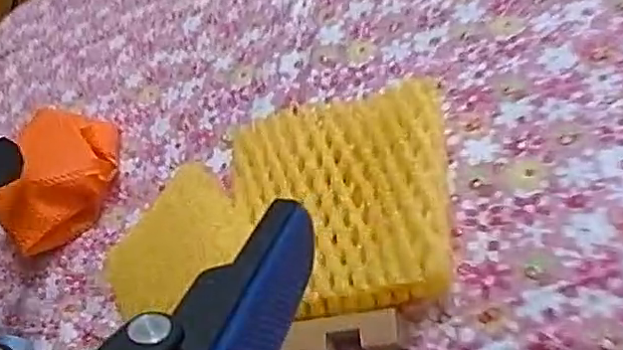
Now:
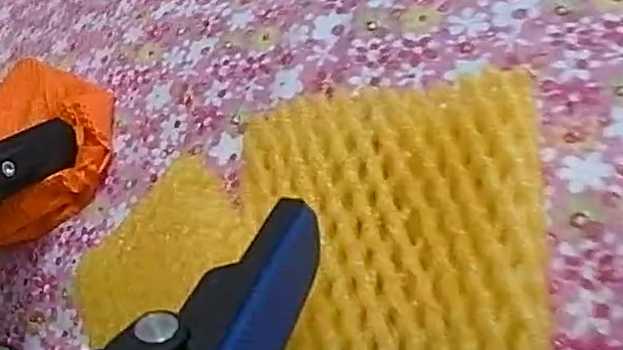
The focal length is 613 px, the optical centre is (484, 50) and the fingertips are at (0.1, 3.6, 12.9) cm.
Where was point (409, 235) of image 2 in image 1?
[354, 202]
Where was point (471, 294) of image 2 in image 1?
[395, 235]
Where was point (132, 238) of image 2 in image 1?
[148, 236]
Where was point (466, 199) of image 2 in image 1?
[391, 171]
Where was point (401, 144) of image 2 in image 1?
[346, 139]
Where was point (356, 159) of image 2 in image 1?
[315, 153]
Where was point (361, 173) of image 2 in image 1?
[319, 162]
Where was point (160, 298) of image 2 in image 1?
[166, 291]
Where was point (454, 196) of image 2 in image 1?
[383, 170]
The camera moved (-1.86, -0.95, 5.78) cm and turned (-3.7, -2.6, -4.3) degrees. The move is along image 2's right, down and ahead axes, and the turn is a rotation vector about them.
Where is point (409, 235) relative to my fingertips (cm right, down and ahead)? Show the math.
In image 1: (354, 202)
Lens distortion: small
With the camera's turn undone = (354, 202) rotated by (3.7, 2.6, 4.3) degrees = (375, 151)
Parallax in y = 151 - 235 = -84 px
Pixels from centre = 151 - 50 = 101 px
Depth = (focal length * move down - pixels from centre * move ahead) / parallax = (613 * (-0.95) - 101 * 5.78) / (-84) = (-582.35 - 583.78) / (-84) = -1166.13 / (-84) = 13.9 cm
Right of the camera ≈ -1.8 cm
Down from the camera ≈ 4.4 cm
From the fingertips = (right, down, depth) - fingertips = (-1.8, 4.4, 13.9) - (0.1, 3.6, 12.9) = (-1.9, 0.8, 1.0) cm
Would closing now pinch that exact spot? maybe
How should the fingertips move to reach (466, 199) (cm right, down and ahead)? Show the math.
In image 1: (391, 171)
Lens distortion: small
With the camera's turn undone = (391, 171) rotated by (3.7, 2.6, 4.3) degrees = (413, 124)
Parallax in y = 124 - 199 = -75 px
Pixels from centre = 124 - 50 = 74 px
Depth = (focal length * move down - pixels from centre * move ahead) / parallax = (613 * (-0.95) - 74 * 5.78) / (-75) = (-582.35 - 427.72) / (-75) = -1010.07 / (-75) = 13.5 cm
Right of the camera = (x - centre x) * depth / focal length = (466 - 484) * 13.5 / 613 = -0.4 cm
Down from the camera = (y - centre y) * depth / focal length = (199 - 50) * 13.5 / 613 = 3.3 cm
From the fingertips = (right, down, depth) - fingertips = (-0.4, 3.3, 13.5) - (0.1, 3.6, 12.9) = (-0.5, -0.3, 0.6) cm
Would closing now pinch that exact spot? maybe
